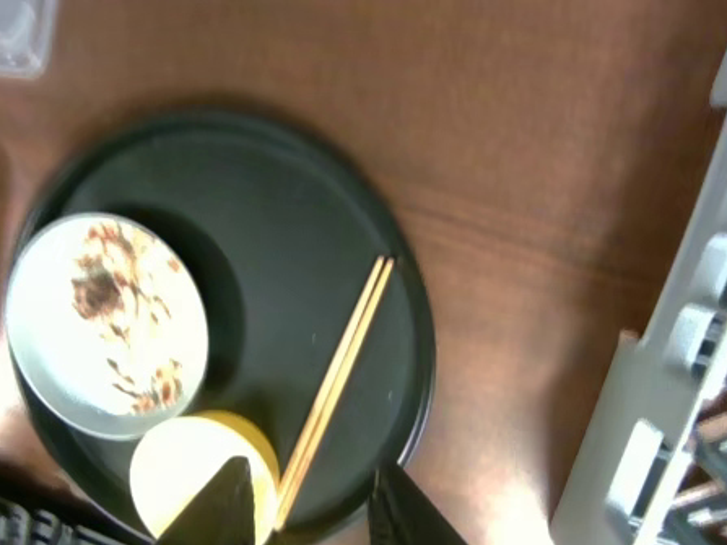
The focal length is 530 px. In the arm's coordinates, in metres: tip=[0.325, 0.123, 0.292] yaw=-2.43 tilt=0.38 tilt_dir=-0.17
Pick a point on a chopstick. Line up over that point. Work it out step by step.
Chopstick: pixel (342, 360)
Spot straight below the gripper: (411, 286)
Offset right in the picture ≈ -0.050 m
Offset up in the picture ≈ -0.060 m
Picture right, in the arm's axes = (cos(yaw), sin(yaw)) = (cos(-2.43), sin(-2.43)) = (-0.757, -0.653)
Picture up, in the arm's axes = (-sin(yaw), cos(yaw)) = (0.653, -0.757)
Move = offset right × picture right + offset up × picture up = -0.050 × (-0.757, -0.653) + (-0.060) × (0.653, -0.757) = (-0.001, 0.078) m
Goal = tip + move = (0.325, 0.123) + (-0.001, 0.078) = (0.324, 0.201) m
Distance to move = √((-0.001)² + 0.078²) = 0.078 m
Lined up to begin with (within 0.02 m)? 0.078 ≥ 0.02, so no
